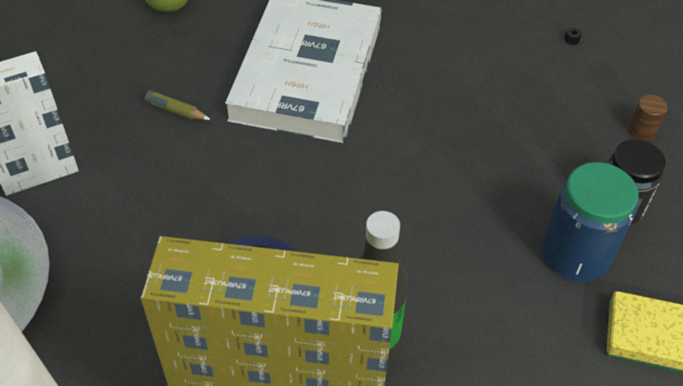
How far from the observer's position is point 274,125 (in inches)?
45.50

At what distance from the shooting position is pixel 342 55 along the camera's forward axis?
120.0 centimetres

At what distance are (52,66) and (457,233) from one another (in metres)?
0.61

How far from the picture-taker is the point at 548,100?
3.951 feet

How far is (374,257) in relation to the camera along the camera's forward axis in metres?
0.81

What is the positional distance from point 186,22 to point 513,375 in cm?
69.5

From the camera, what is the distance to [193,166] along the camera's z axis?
1.12 metres

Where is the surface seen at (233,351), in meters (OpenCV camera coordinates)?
(-0.089, 0.131, 0.723)

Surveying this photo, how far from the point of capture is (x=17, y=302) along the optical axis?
98.0 cm

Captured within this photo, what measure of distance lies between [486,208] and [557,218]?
12.7 cm

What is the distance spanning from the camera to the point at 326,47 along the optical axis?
1.21m

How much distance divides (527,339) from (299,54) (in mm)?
494

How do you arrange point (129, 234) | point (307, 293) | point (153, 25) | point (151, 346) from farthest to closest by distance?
point (153, 25) → point (129, 234) → point (151, 346) → point (307, 293)

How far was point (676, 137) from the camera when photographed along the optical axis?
1.17 metres

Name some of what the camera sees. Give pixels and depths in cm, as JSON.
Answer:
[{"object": "gear", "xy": [573, 36], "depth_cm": 126.1}, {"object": "jar", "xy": [589, 221], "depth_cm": 93.9}]

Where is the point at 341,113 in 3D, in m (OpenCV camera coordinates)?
(-0.001, -0.102, 1.133)

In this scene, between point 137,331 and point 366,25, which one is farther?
point 366,25

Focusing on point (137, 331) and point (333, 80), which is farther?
point (333, 80)
